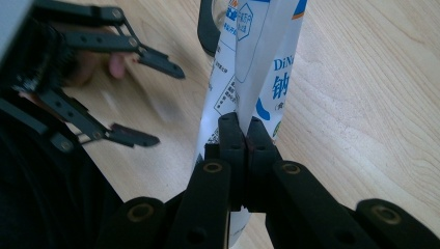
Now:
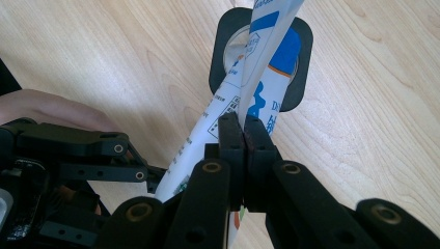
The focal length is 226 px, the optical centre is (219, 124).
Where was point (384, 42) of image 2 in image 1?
out of view
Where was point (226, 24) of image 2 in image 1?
out of view
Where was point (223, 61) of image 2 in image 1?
[212, 12]
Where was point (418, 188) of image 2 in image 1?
[434, 151]
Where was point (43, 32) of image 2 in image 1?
hidden
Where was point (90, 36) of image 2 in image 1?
hidden
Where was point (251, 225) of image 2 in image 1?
hidden
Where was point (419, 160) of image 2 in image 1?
[434, 121]
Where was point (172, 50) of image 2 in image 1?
[166, 18]
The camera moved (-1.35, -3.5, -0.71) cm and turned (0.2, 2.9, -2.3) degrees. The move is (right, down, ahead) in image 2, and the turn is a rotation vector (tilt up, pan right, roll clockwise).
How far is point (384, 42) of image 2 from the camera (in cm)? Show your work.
Same point in image 1: out of view, so can't triangulate
Depth ≈ 25.2 cm
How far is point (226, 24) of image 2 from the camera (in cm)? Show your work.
Same point in image 1: out of view, so can't triangulate
Depth ≈ 16.9 cm
